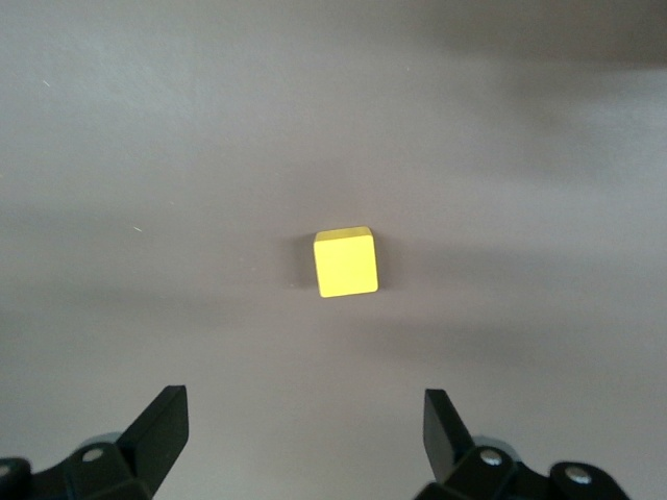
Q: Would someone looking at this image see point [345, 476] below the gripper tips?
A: Yes.
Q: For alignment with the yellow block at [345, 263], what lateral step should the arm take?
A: 2 centimetres right.
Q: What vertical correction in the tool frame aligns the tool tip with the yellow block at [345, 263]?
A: 3 centimetres up.
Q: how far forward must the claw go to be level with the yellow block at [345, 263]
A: Approx. 18 centimetres.
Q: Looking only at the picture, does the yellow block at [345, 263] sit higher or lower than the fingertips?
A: Higher.
